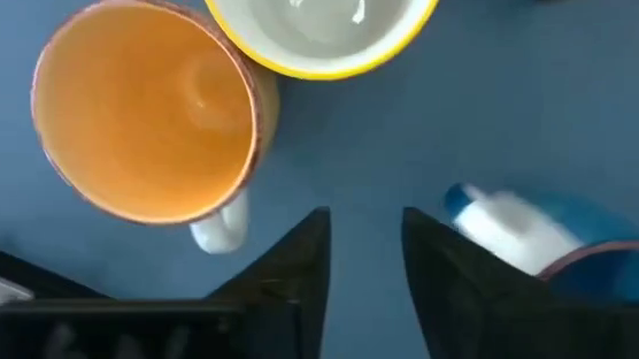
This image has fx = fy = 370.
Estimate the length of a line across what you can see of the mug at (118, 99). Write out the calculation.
Physical size ≈ 8.2 cm
Edges: (36, 67), (262, 155)
Size in pixels = √((262 - 36)² + (155 - 67)²) = 243 px
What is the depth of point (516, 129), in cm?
22.3
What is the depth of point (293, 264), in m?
0.070
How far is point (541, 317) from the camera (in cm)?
4.6
